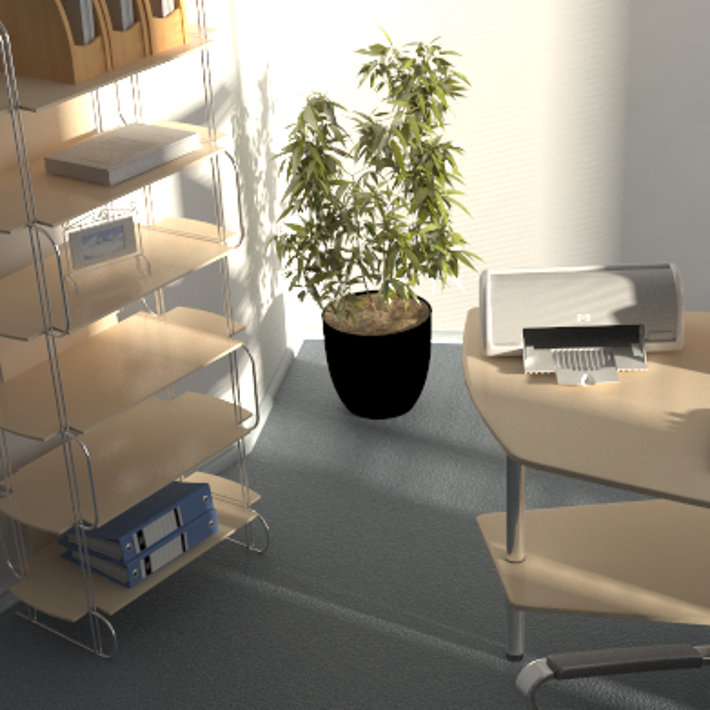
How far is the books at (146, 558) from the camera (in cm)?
411.7
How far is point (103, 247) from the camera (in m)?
3.68
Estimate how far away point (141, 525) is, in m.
4.04
